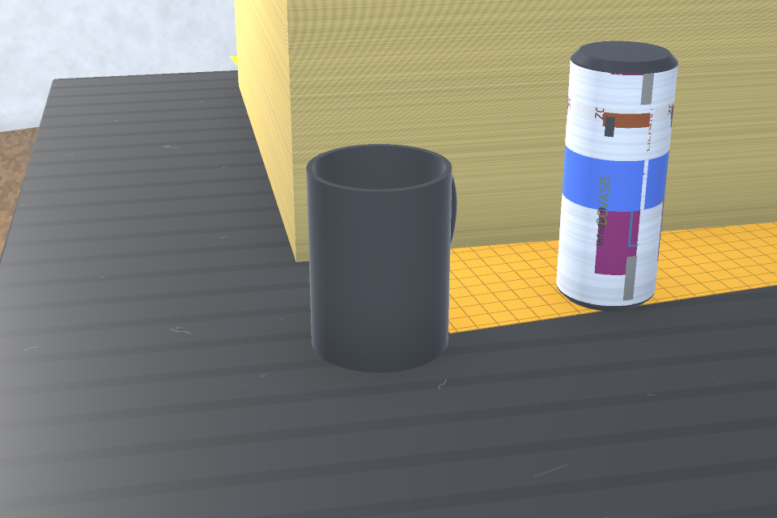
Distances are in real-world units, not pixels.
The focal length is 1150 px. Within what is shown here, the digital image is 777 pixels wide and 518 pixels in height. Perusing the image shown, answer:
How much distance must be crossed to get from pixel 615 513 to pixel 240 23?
61.3cm

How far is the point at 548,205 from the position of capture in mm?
689

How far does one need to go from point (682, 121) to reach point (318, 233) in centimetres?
26.5

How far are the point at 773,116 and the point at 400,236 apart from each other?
0.30m

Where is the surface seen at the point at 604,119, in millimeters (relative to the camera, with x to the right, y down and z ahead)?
(106, -69, 566)

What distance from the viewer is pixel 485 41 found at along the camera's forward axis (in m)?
0.64

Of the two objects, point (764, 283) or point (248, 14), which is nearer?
point (764, 283)

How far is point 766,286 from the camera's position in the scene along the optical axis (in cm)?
63.9

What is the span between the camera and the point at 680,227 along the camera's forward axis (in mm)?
714

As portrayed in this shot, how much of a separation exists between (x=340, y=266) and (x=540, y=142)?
192 millimetres

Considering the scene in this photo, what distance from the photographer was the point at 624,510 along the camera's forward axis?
450 mm

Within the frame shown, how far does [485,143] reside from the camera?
0.67 meters

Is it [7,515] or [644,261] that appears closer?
[7,515]

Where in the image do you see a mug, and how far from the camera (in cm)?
(380, 255), 52.5 cm

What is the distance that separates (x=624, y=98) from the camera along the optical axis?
0.56m

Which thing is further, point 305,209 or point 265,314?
point 305,209

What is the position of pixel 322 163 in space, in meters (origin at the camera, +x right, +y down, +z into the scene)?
(-0.032, -0.046, 0.559)

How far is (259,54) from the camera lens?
79.8cm
